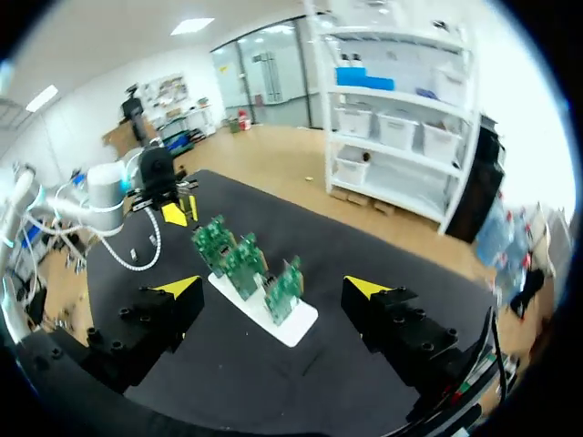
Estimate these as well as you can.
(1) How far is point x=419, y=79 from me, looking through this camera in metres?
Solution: ~0.92 metres
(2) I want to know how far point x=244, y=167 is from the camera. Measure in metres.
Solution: ~2.45 metres
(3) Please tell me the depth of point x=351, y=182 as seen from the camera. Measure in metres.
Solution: ~1.56 metres
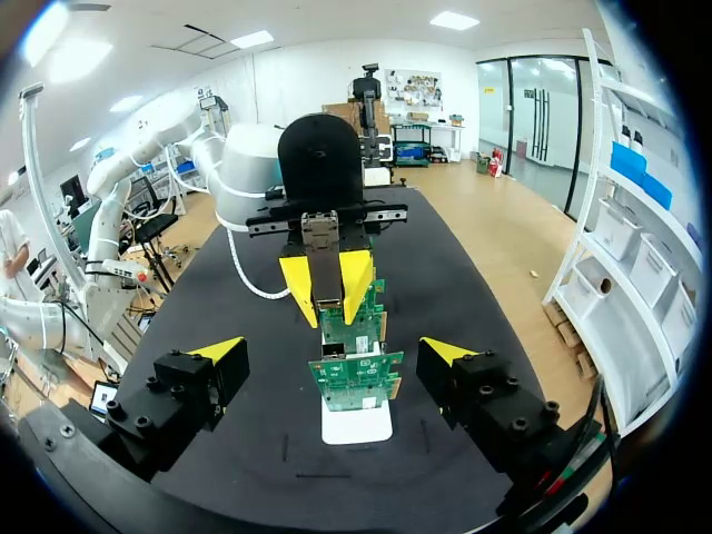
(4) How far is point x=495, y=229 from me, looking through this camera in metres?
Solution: ~1.85 metres
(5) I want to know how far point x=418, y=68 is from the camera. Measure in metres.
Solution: ~2.90 metres
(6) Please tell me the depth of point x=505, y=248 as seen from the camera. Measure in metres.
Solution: ~1.62 metres
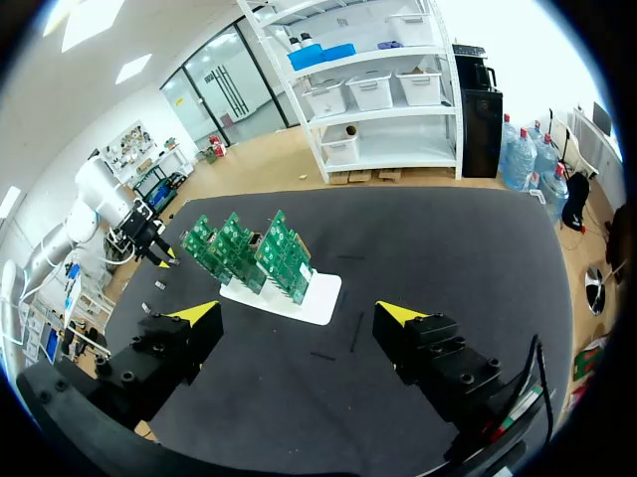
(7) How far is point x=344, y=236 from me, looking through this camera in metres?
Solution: ~0.37 metres
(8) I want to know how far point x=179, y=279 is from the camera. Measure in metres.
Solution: ~0.47 metres
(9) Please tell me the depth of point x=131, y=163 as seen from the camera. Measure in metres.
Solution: ~2.82 metres
